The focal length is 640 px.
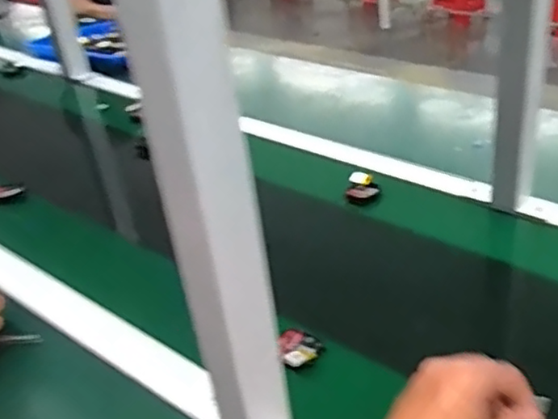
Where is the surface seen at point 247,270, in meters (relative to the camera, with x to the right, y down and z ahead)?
(-0.020, 0.041, 0.434)

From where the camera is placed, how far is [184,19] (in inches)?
13.64

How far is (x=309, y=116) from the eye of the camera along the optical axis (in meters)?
1.16

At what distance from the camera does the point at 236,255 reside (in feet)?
1.39

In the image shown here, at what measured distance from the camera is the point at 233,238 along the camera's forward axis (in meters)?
0.42

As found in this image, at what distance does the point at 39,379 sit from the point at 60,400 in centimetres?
2.7

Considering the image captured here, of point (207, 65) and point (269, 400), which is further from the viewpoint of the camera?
point (269, 400)

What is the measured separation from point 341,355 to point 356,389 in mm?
34

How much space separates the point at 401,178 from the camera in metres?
0.86

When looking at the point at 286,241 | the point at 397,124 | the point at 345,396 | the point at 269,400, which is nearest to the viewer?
the point at 269,400

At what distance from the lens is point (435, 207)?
824mm

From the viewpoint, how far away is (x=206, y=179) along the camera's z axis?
0.38m

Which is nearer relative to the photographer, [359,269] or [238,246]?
[238,246]

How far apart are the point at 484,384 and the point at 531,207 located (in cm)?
41.0

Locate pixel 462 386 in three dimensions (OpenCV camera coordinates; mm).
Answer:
(114, 110, 385)

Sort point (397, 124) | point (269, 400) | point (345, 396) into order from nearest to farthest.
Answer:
point (269, 400) → point (345, 396) → point (397, 124)

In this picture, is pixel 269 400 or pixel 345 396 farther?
pixel 345 396

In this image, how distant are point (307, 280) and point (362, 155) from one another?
0.644 ft

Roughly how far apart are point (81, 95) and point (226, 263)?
0.98 m

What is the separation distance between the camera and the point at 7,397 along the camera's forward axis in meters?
0.64

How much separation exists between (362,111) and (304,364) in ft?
2.17

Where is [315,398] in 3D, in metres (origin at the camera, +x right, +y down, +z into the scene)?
(0.032, 0.166, 0.561)

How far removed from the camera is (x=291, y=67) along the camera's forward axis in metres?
1.15
